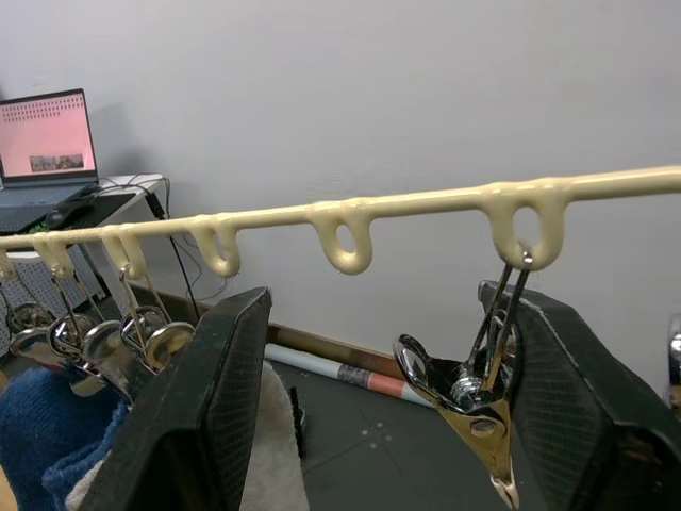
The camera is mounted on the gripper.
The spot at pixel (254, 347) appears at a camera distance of 0.086 m.
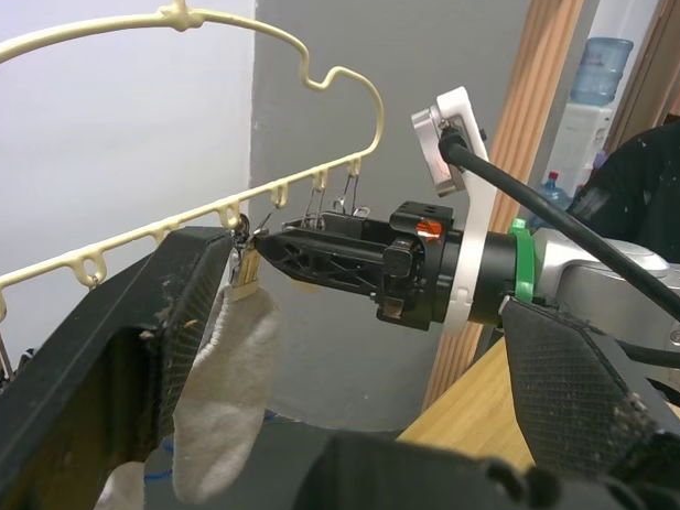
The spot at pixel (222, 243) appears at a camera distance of 0.089 m.
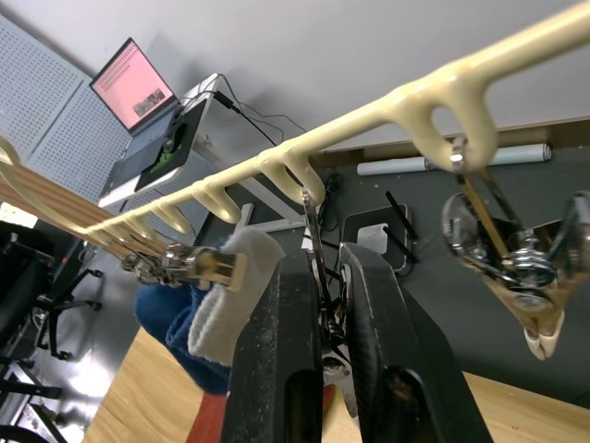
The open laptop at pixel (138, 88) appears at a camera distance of 1.258 m.
